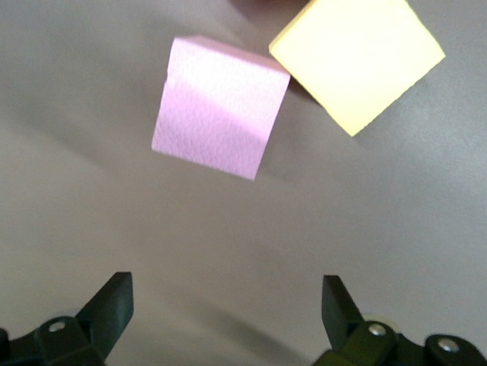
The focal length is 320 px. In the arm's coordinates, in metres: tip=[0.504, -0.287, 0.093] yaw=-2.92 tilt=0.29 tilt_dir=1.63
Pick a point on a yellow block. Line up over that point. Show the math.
Yellow block: at (357, 47)
Where the gripper would land: (240, 202)
Offset right in the picture ≈ 0.065 m
Offset up in the picture ≈ 0.116 m
Picture right, in the arm's axes = (cos(yaw), sin(yaw)) = (cos(-2.92), sin(-2.92)) = (-0.976, -0.220)
Picture up, in the arm's axes = (-sin(yaw), cos(yaw)) = (0.220, -0.976)
Move = offset right × picture right + offset up × picture up = 0.065 × (-0.976, -0.220) + 0.116 × (0.220, -0.976) = (-0.038, -0.128) m
New position = tip + move = (0.504, -0.287) + (-0.038, -0.128) = (0.466, -0.415) m
Length of the move = √((-0.038)² + (-0.128)²) = 0.134 m
Lined up before the move (within 0.02 m)? 0.134 ≥ 0.02, so no
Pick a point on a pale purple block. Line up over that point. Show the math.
Pale purple block: at (224, 90)
Where the gripper would land: (240, 202)
Offset right in the picture ≈ -0.001 m
Offset up in the picture ≈ 0.097 m
Picture right, in the arm's axes = (cos(yaw), sin(yaw)) = (cos(-2.92), sin(-2.92)) = (-0.976, -0.220)
Picture up, in the arm's axes = (-sin(yaw), cos(yaw)) = (0.220, -0.976)
Move = offset right × picture right + offset up × picture up = -0.001 × (-0.976, -0.220) + 0.097 × (0.220, -0.976) = (0.022, -0.094) m
New position = tip + move = (0.504, -0.287) + (0.022, -0.094) = (0.526, -0.381) m
Length of the move = √(0.022² + (-0.094)²) = 0.097 m
Lined up before the move (within 0.02 m)? 0.097 ≥ 0.02, so no
